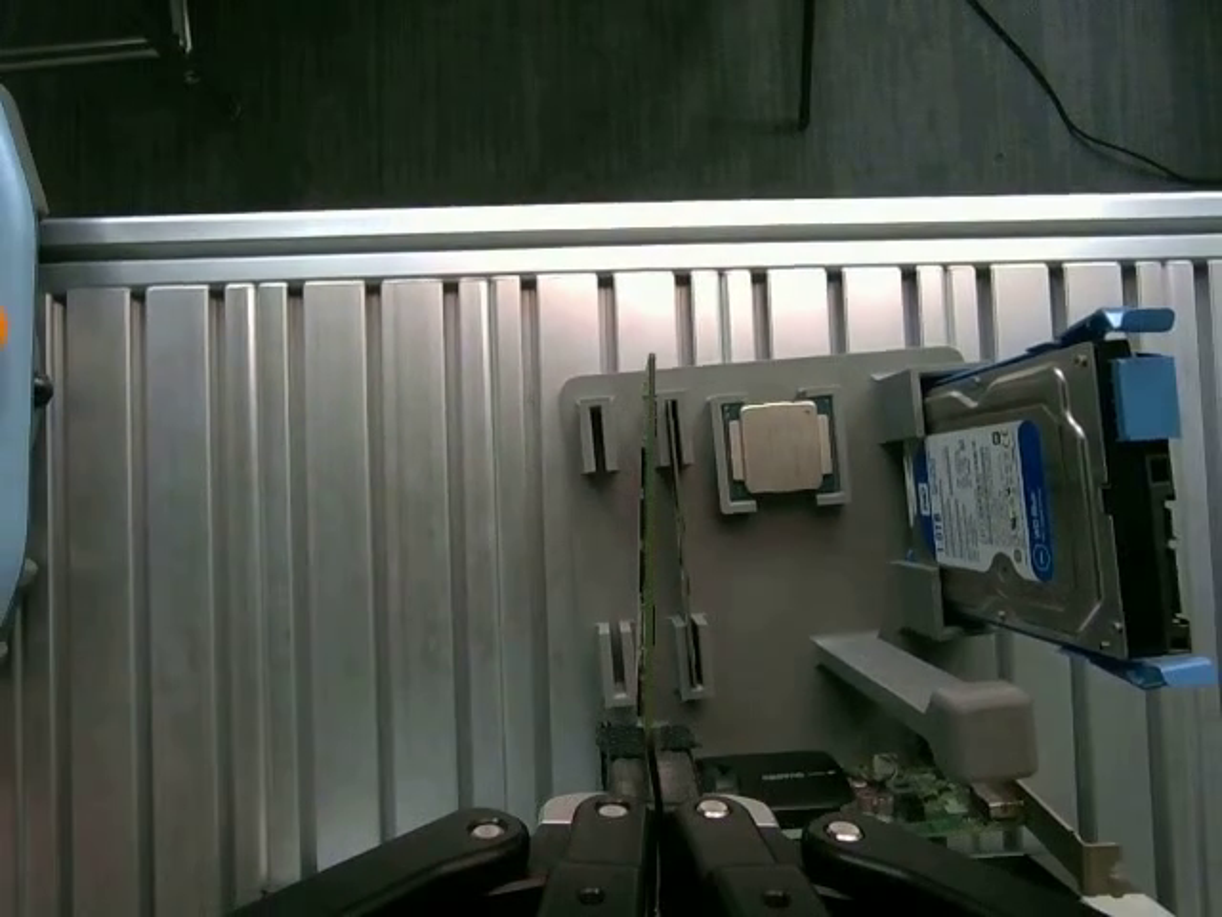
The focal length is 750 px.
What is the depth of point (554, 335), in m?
0.39
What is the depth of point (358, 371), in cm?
38.2
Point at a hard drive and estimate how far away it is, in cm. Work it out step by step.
Location: (1041, 516)
Opposite edges: (1027, 358), (1056, 641)
Size in pixels = √((1056 - 1027)² + (641 - 358)²) = 284 px
True size ≈ 10.1 cm
Depth = focal length × true size / size in pixels = 750 × 10.1 / 284 = 26.7 cm
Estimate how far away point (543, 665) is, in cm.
37.8
